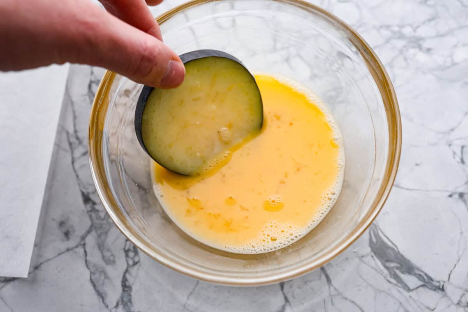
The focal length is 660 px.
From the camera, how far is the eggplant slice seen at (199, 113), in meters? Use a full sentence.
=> Looking through the camera, the eggplant slice seen at (199, 113) is about 0.390 meters away.
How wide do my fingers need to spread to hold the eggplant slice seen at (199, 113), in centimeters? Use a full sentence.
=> To fit around the eggplant slice seen at (199, 113), the fingers should spread 7.6 centimeters.
